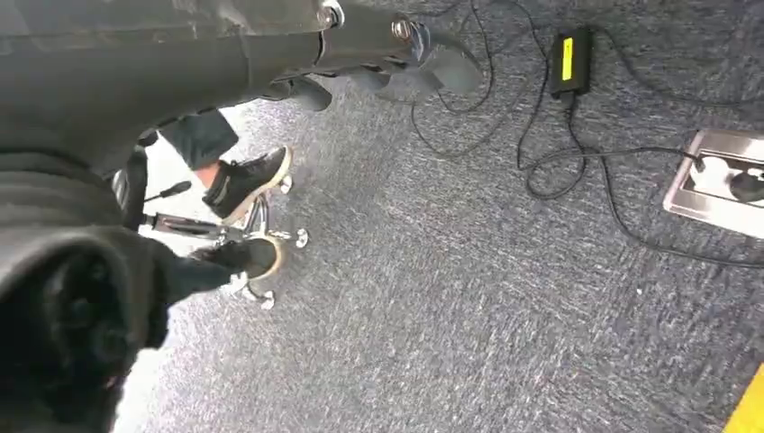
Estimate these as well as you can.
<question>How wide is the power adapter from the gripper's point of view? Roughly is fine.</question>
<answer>2 inches</answer>
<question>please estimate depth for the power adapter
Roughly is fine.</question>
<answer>25 inches</answer>
